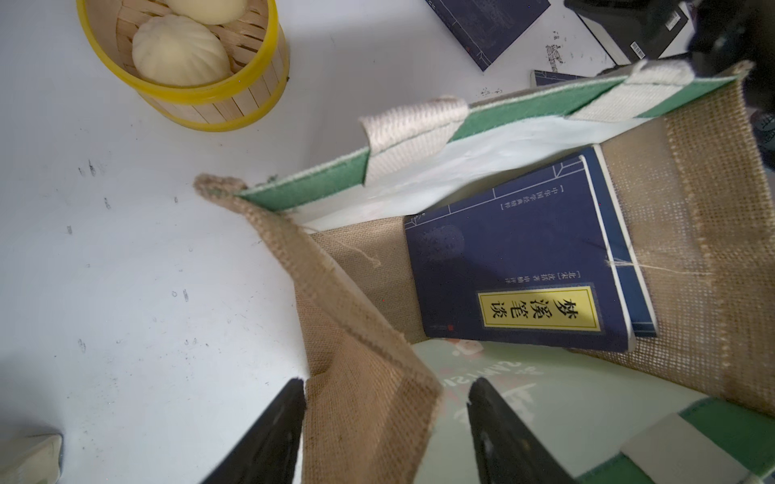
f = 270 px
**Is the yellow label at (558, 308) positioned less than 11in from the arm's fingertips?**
Yes

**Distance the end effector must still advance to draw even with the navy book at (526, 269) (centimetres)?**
Depth-wise, along the approach, the navy book at (526, 269) lies in front of the fingers by 12.5cm.

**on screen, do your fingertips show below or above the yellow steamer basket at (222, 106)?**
In the 2D image, the fingertips are below the yellow steamer basket at (222, 106).

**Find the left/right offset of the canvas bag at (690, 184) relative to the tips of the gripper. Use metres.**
In the left-right direction, the canvas bag at (690, 184) is displaced from the claw by 0.175m to the right.

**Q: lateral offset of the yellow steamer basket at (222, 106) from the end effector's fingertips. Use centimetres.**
The horizontal offset in the image from the tool tip to the yellow steamer basket at (222, 106) is 16.0cm to the left.

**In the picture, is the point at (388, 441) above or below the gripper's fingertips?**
The point at (388, 441) appears below the gripper's fingertips in the picture.

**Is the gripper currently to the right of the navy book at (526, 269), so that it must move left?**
No

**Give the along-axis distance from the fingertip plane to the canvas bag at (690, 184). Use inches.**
Ignoring sideways offset, the canvas bag at (690, 184) is ahead of the fingertips along the tool axis by 3.5in.

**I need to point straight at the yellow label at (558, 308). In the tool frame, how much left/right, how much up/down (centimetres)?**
Aligning the claw with the yellow label at (558, 308) in the gripper's frame takes 13.3cm to the right and 5.2cm down.

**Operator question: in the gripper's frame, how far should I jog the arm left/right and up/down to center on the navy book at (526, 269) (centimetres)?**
The sideways and vertical offset from the gripper's axis to the navy book at (526, 269) is 11.5cm to the right and 3.5cm down.

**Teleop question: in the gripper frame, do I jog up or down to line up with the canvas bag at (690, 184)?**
In the end effector's frame, pointing straight at the canvas bag at (690, 184) requires the gripper to move up.

